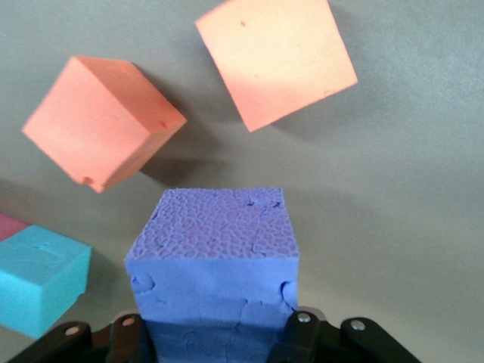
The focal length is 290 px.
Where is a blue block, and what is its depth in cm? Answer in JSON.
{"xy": [44, 265], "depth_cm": 24.0}
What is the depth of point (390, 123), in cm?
19.8
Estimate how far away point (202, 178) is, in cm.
23.4
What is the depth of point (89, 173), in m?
0.18
